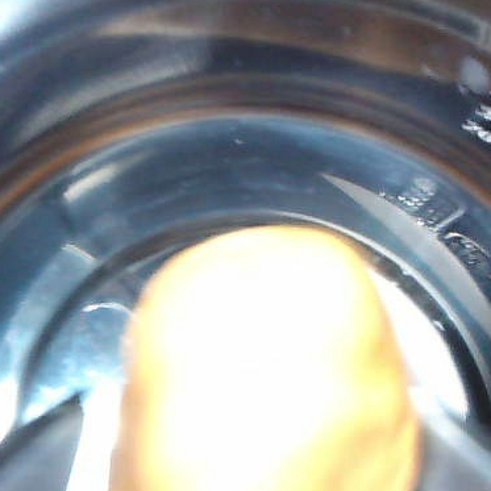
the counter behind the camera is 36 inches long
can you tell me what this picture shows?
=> it's an overexposed close-up of a rounded, orange-edged object, possibly a potato or a piece of bread, in front of a shiny, curved metal surface that looks like the inside of a pot or bowl.
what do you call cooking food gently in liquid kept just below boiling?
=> simmering
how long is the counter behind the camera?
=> 36 inches
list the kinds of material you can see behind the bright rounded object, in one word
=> metal
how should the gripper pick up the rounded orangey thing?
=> gently, around its sides
